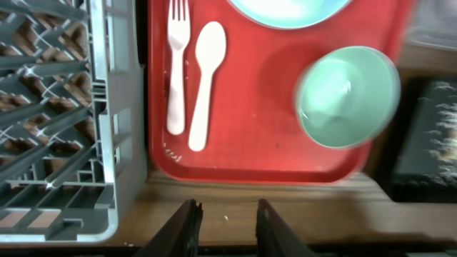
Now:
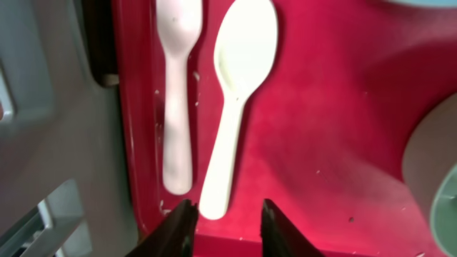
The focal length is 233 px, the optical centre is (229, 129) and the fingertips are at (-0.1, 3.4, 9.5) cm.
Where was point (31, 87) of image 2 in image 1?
[120, 58]
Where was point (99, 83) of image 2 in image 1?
[139, 65]
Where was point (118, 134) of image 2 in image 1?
[143, 96]
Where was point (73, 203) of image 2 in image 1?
[127, 122]
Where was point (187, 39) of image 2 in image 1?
[183, 43]
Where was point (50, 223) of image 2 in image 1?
[117, 130]
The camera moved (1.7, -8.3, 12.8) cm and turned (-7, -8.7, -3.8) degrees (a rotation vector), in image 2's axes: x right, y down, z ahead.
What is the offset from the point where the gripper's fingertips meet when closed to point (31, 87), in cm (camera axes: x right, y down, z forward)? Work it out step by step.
Match in image 1: (120, 58)
Lens distortion: small
With the camera's turn undone = (120, 58) rotated by (7, 8.7, 3.8) degrees = (162, 25)
Shift in x = 162 - 31 = 131 px
Pixels from centre = 162 - 229 = -67 px
Depth = (focal length * move right - pixels from centre * move ahead) / shift = (233 * 1.7 - (-67) * 12.8) / 131 = (396.1 - (-857.6)) / 131 = 1253.7 / 131 = 9.6 cm
Right of the camera = (x - centre x) * depth / focal length = (31 - 229) * 9.6 / 233 = -8.2 cm
Down from the camera = (y - centre y) * depth / focal length = (87 - 129) * 9.6 / 233 = -1.7 cm
From the fingertips = (right, down, depth) - fingertips = (-8.2, -1.7, 9.6) - (-0.1, 3.4, 9.5) = (-8.1, -5.1, 0.1) cm
Would the fingertips close on that exact spot? no
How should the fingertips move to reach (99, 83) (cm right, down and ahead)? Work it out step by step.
Match in image 1: (139, 65)
Lens distortion: small
With the camera's turn undone = (139, 65) rotated by (7, 8.7, 3.8) degrees = (180, 32)
Shift in x = 180 - 99 = 81 px
Pixels from centre = 180 - 229 = -49 px
Depth = (focal length * move right - pixels from centre * move ahead) / shift = (233 * 1.7 - (-49) * 12.8) / 81 = (396.1 - (-627.2)) / 81 = 1023.3 / 81 = 12.6 cm
Right of the camera = (x - centre x) * depth / focal length = (99 - 229) * 12.6 / 233 = -7.0 cm
Down from the camera = (y - centre y) * depth / focal length = (83 - 129) * 12.6 / 233 = -2.5 cm
From the fingertips = (right, down, depth) - fingertips = (-7.0, -2.5, 12.6) - (-0.1, 3.4, 9.5) = (-6.9, -5.9, 3.1) cm
Would the fingertips close on that exact spot? no
